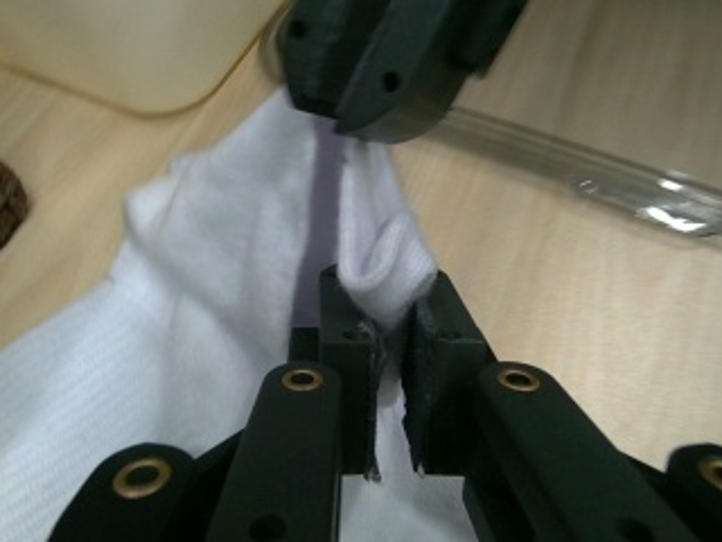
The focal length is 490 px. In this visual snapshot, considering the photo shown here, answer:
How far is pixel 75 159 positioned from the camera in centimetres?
17.1

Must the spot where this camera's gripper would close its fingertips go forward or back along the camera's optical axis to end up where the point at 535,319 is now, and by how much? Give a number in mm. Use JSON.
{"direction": "forward", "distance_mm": 28}

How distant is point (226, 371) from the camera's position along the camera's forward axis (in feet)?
0.39

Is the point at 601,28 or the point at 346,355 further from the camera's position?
the point at 601,28

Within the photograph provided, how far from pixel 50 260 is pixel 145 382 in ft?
0.21

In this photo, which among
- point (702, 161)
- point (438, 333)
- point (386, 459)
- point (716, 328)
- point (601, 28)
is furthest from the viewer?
point (601, 28)

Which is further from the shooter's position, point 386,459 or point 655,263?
point 655,263

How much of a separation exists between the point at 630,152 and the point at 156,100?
16.3 cm

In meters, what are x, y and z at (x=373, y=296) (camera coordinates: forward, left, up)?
(0.091, -0.002, -0.005)

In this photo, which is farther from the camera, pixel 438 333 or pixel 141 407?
pixel 141 407

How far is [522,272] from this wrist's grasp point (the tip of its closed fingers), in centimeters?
5.6

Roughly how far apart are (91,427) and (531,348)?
0.12 meters

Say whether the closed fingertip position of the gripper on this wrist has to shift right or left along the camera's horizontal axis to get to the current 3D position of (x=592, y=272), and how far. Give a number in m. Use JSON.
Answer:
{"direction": "right", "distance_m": 0.064}

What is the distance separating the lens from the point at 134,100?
171 mm

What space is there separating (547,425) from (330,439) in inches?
1.07

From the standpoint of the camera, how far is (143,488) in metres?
0.05

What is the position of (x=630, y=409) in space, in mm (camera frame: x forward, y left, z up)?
(131, -70, -36)

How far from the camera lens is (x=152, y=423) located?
11.6 centimetres

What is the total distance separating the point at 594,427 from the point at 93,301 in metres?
0.14

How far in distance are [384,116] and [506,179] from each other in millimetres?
100

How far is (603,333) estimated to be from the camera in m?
0.14

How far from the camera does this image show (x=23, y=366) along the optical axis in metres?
0.14

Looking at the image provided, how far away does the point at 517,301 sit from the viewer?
0.474 ft

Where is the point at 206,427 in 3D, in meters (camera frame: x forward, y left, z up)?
(0.110, 0.035, -0.036)

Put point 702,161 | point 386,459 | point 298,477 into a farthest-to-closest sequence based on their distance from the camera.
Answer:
point 702,161, point 386,459, point 298,477

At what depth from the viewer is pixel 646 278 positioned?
14.6 centimetres

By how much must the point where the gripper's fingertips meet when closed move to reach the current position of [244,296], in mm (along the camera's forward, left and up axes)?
(11, 34, 1)
